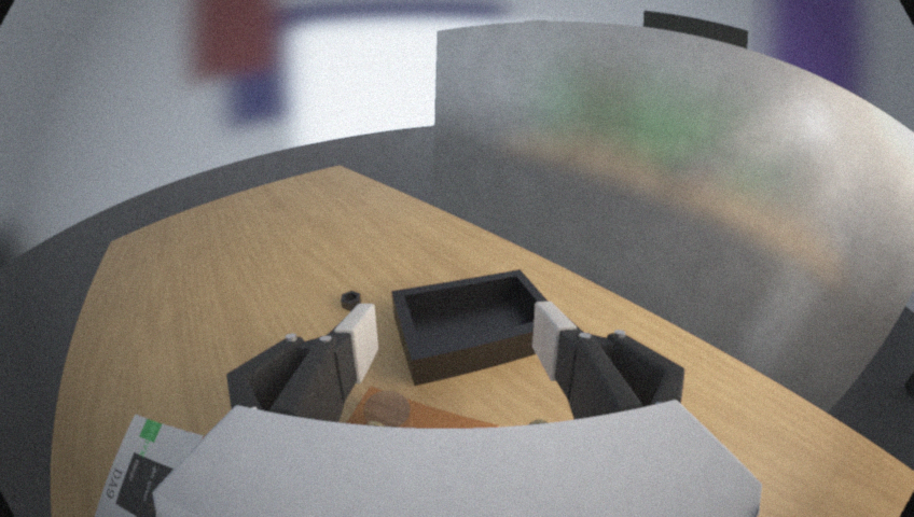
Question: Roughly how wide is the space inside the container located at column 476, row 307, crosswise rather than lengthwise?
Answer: 5.4 cm.

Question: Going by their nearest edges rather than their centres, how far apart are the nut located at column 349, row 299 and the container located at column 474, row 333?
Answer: 3.1 cm.

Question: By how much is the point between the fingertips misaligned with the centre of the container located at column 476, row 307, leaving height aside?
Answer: 5.7 cm.

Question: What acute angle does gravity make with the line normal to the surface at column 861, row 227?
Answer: 90°.

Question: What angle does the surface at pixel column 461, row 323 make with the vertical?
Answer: 90°.

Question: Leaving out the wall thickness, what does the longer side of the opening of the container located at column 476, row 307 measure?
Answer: 9.3 cm.

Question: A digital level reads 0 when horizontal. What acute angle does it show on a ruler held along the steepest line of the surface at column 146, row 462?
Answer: 0°.

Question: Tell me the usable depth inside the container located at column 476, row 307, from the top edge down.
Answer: 1.8 cm.

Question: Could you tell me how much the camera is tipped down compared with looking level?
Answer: 31°.

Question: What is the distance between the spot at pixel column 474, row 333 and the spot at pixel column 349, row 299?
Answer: 11.2 cm.

